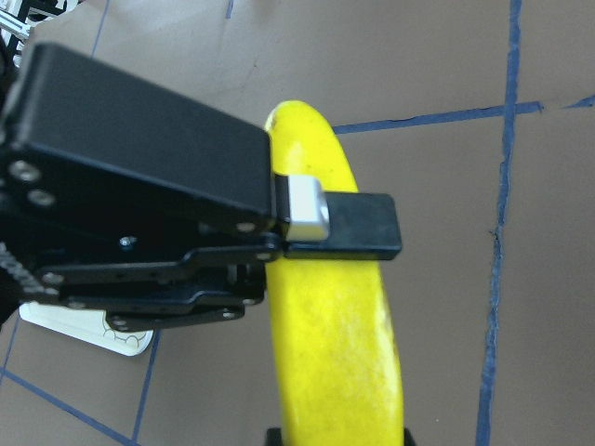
> Estimate the depth separation of the spot at (132, 371) relative to the spot at (283, 255). Report lengths in inches.
17.1
> Estimate the depth separation of the spot at (227, 17) relative to the spot at (232, 216). Report lengths in inches.
21.0
> Estimate the depth separation of the spot at (59, 405) relative to the spot at (296, 400). Report lengths in inches.
20.4
> Looking at this photo, what's the depth of the spot at (325, 256), in inches?
5.2
